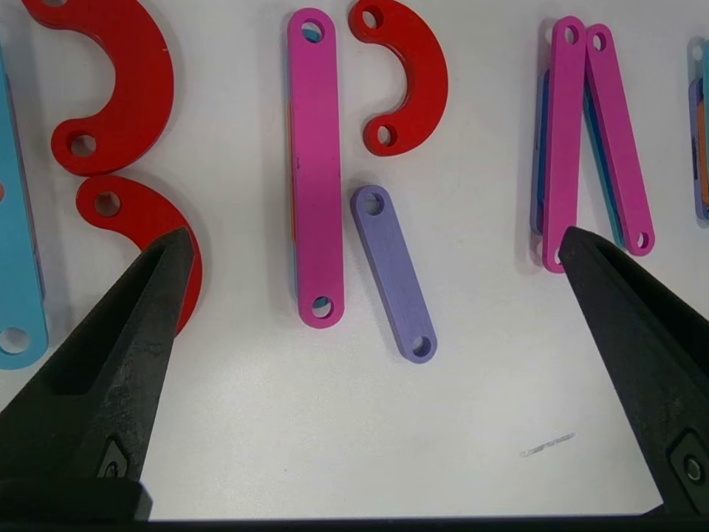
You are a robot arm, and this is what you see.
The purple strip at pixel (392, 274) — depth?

about 21.9 centimetres

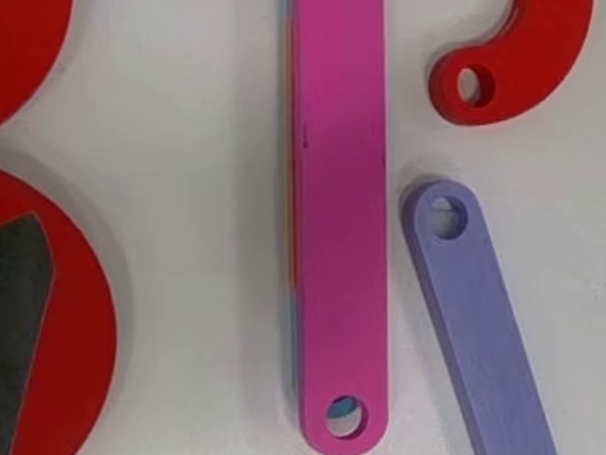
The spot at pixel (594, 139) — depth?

about 24.6 centimetres

